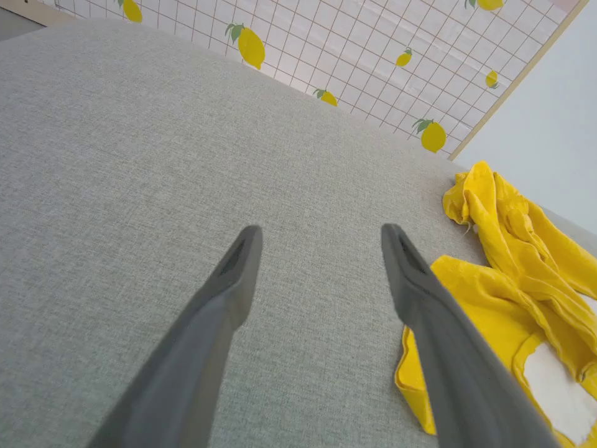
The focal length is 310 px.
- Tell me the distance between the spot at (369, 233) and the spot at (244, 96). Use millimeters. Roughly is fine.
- around 194 millimeters
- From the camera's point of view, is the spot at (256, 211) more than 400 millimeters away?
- no
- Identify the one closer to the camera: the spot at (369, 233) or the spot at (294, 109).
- the spot at (369, 233)
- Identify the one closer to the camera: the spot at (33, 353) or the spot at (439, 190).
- the spot at (33, 353)
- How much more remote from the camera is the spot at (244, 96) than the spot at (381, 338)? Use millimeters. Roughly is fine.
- around 129 millimeters
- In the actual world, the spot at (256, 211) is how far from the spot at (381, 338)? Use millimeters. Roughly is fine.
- around 114 millimeters
